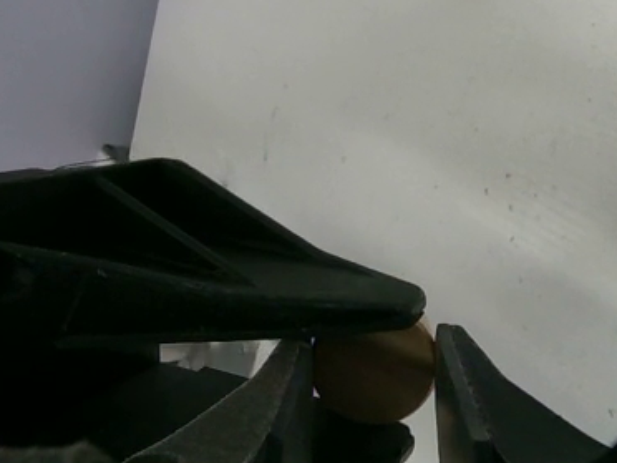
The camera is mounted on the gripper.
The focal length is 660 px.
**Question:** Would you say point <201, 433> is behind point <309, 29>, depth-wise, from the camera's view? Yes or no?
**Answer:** no

